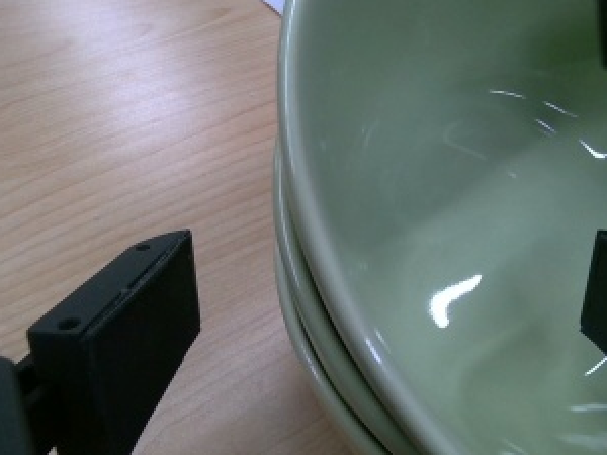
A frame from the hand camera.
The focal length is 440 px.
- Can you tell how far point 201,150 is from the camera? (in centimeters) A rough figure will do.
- 20 centimeters
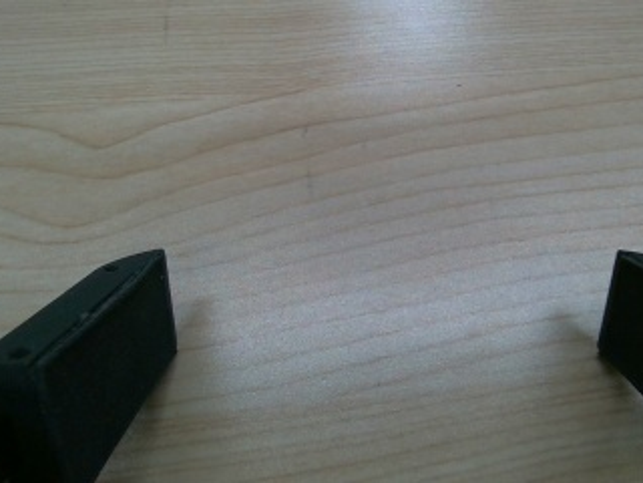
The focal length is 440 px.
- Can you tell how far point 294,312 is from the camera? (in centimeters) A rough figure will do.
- 10 centimeters
